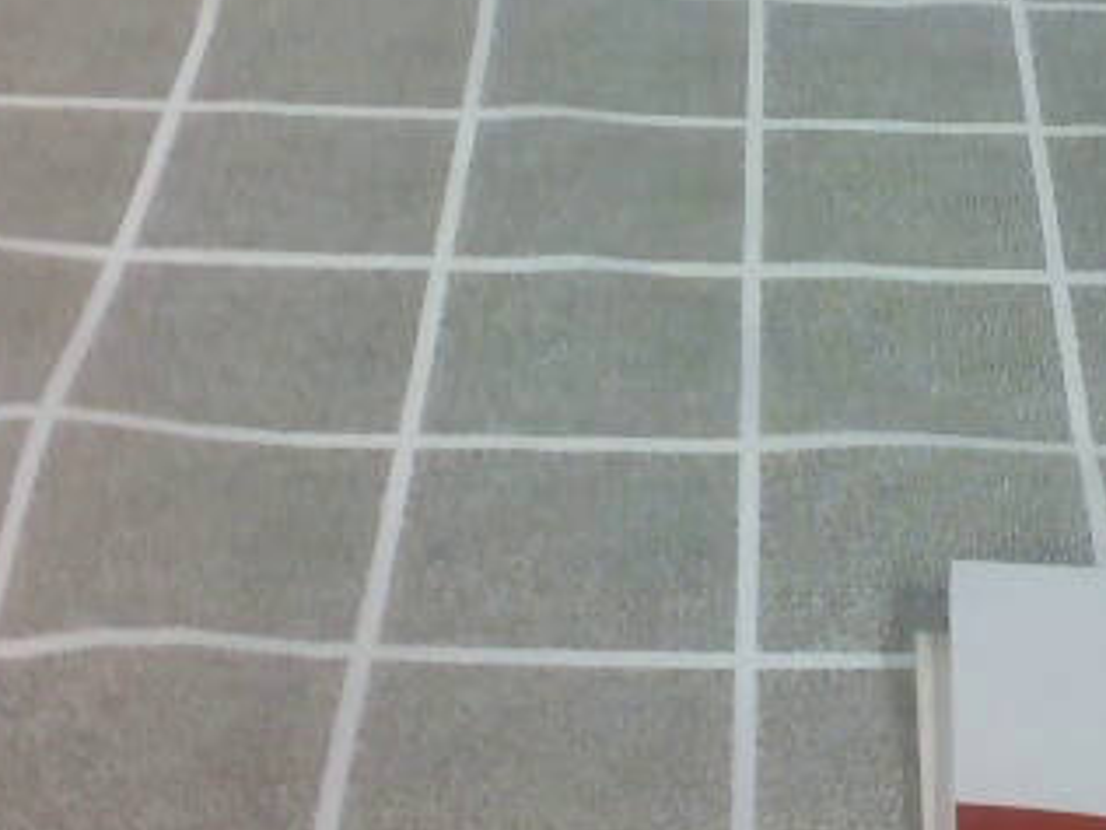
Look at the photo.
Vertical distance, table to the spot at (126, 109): 0.0 cm.
